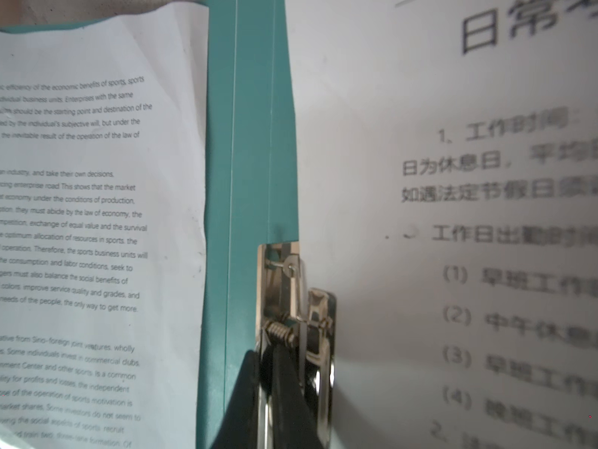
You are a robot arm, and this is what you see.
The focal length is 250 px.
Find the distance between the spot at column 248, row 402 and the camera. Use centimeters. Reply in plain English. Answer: Looking through the camera, the spot at column 248, row 402 is about 6.8cm away.
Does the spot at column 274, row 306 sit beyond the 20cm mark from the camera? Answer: Nope
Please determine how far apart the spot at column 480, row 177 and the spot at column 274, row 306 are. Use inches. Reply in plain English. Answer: The distance from the spot at column 480, row 177 to the spot at column 274, row 306 is 2.9in.
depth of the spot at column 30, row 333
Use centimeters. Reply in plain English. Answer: Seen from the camera, the spot at column 30, row 333 lies at a depth of 11.5cm.
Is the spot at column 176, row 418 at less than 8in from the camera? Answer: Yep
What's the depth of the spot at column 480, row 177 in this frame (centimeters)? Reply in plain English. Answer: The distance between the lens and the spot at column 480, row 177 is 7.5cm.
